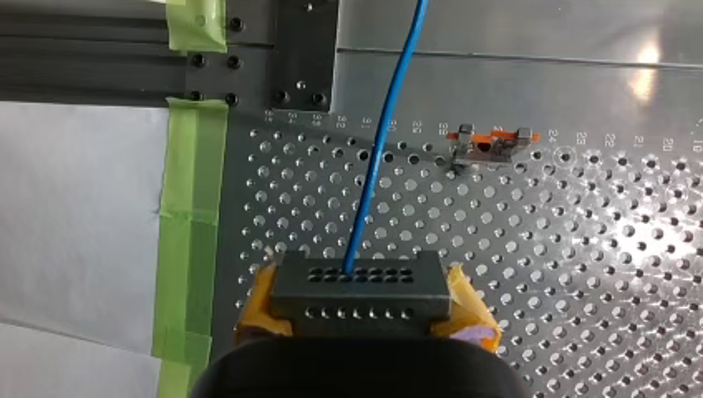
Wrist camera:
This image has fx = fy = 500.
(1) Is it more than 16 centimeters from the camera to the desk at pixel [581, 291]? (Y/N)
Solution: Y
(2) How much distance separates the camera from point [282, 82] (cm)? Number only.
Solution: 39.6
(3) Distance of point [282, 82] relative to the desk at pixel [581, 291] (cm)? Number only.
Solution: 27.9
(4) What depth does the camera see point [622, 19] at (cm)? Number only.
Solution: 36.3
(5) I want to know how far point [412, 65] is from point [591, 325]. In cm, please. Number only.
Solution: 23.8
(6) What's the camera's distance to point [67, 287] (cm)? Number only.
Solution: 43.6
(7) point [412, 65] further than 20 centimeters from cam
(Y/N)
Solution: Y
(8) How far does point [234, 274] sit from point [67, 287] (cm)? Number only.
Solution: 15.4
